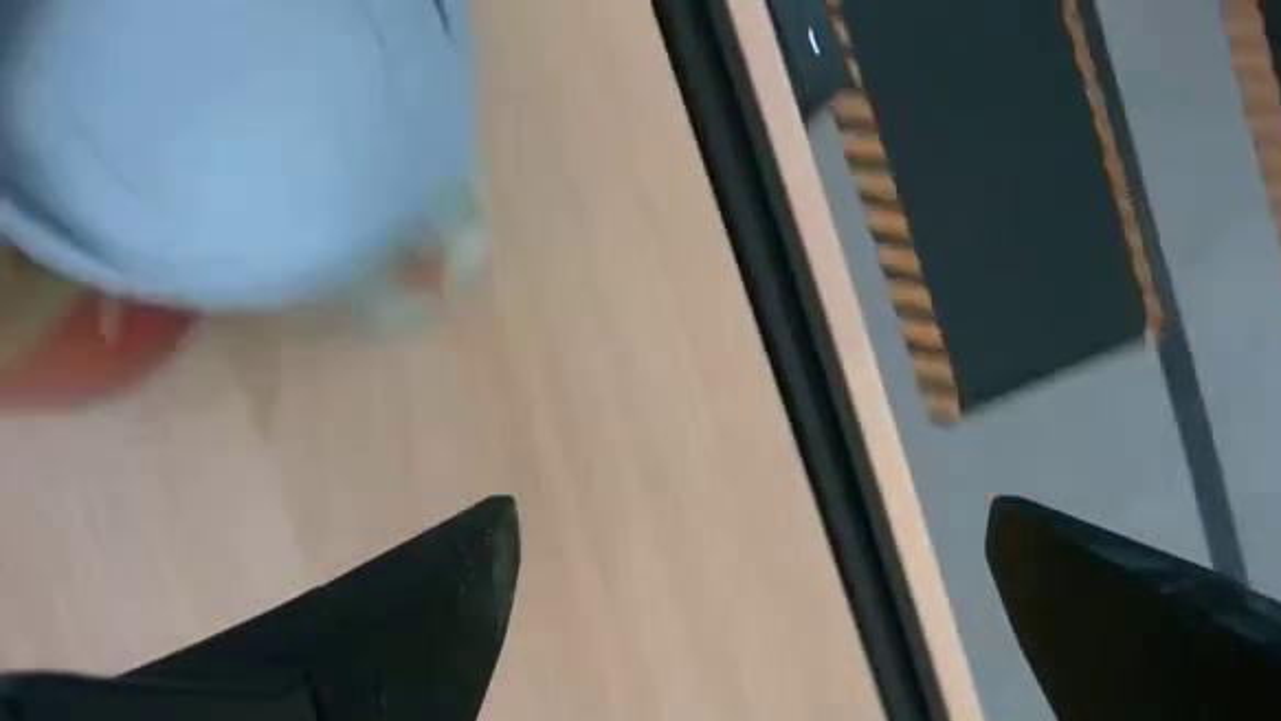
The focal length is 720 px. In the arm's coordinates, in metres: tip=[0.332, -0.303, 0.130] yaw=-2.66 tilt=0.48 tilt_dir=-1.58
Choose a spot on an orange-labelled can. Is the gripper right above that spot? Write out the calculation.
Orange-labelled can: at (84, 341)
Going straight down, the gripper lands at: (663, 487)
Gap right in the picture: about -0.134 m
Gap up in the picture: about 0.034 m
Picture right, in the arm's axes = (cos(yaw), sin(yaw)) = (cos(-2.66), sin(-2.66)) = (-0.886, -0.463)
Picture up, in the arm's axes = (-sin(yaw), cos(yaw)) = (0.463, -0.886)
Move = gap right * picture right + gap up * picture up = -0.134 * (-0.886, -0.463) + 0.034 * (0.463, -0.886) = (0.134, 0.032) m
New position = tip + move = (0.332, -0.303) + (0.134, 0.032) = (0.466, -0.271) m
Distance to move = sqrt(0.134^2 + 0.032^2) = 0.138 m
Lined up (within 0.02 m)? 0.138 >= 0.02, so no
